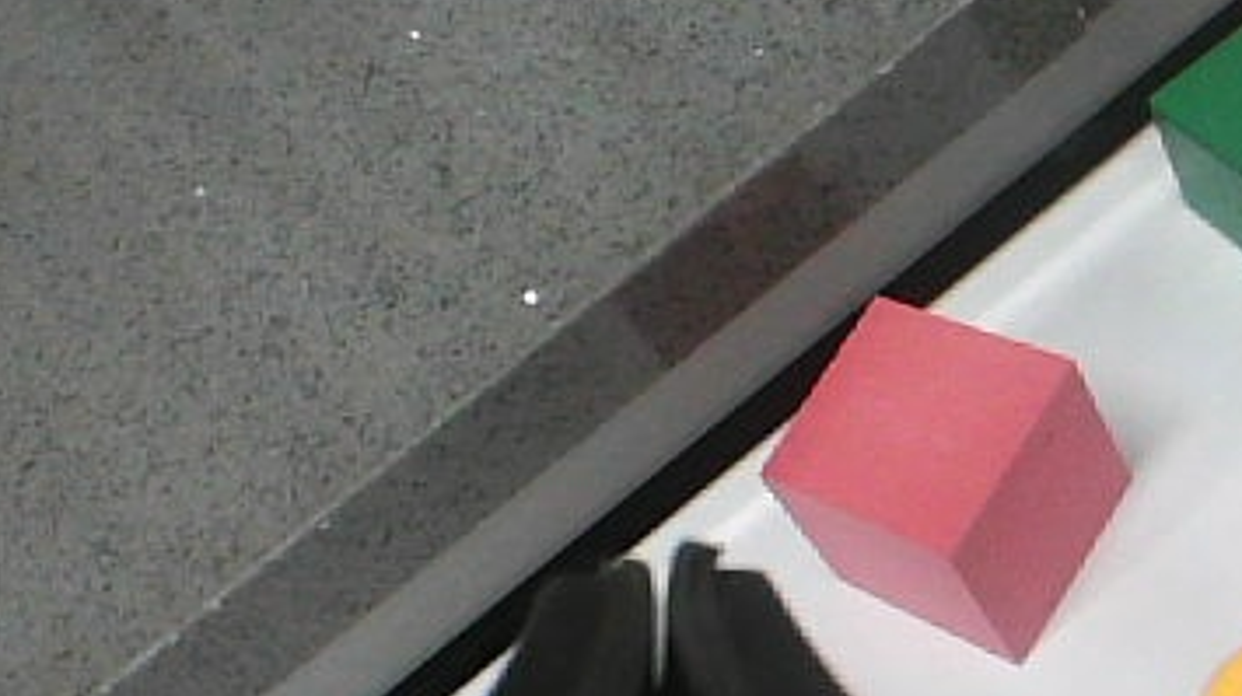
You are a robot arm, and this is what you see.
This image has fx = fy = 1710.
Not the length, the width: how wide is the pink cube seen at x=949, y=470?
3.2 inches

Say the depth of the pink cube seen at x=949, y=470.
16.3 inches

